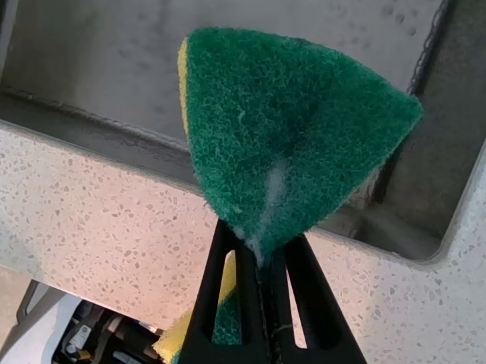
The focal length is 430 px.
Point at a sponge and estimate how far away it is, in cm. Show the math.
Pixel: (295, 118)
Edge pixels: (206, 28), (349, 194)
Apparent span = √((349 − 206)² + (194 − 28)²) = 219 px
Actual span ≈ 5.0 cm
Depth = focal length × actual span / apparent span = 430 × 5.0 / 219 = 9.8 cm
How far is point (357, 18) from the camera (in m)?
0.44
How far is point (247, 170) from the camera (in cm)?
10.0
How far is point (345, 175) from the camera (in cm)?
10.0
